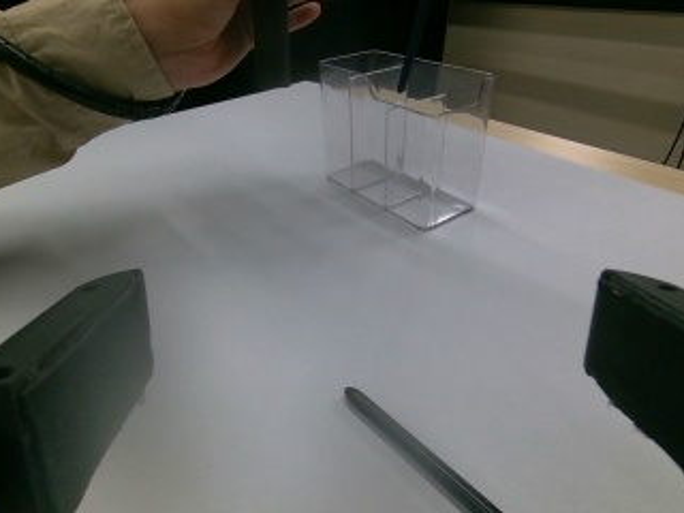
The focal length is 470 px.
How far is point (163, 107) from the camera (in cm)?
31.7
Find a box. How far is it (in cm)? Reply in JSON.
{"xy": [407, 133], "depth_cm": 31.0}
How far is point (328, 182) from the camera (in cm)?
41.1
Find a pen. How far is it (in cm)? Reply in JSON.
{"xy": [417, 458], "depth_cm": 18.8}
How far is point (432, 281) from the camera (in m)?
0.29
